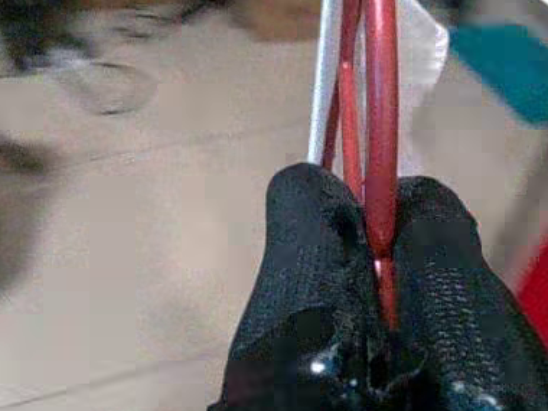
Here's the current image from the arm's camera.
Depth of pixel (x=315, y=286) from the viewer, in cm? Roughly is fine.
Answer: about 7 cm
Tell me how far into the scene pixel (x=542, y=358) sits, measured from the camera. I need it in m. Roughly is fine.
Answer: about 0.06 m
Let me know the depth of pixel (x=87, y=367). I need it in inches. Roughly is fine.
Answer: about 38 in
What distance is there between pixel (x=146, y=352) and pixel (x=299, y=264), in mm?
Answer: about 952 mm
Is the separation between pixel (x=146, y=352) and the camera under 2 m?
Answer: yes
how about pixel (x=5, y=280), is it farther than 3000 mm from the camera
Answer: no
